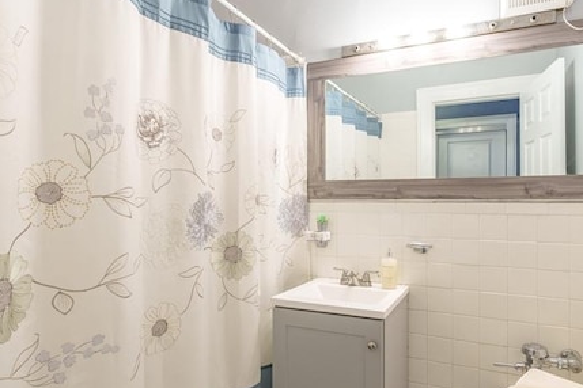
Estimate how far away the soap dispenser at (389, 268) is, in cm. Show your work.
Edges: (388, 249), (388, 289)
Real size: about 17.6 cm
Size in the image = 289 - 249 = 40 px
Focal length: about 360 px
Depth = focal length * real size / size in the image = 360 * 17.6 / 40 = 158.4 cm
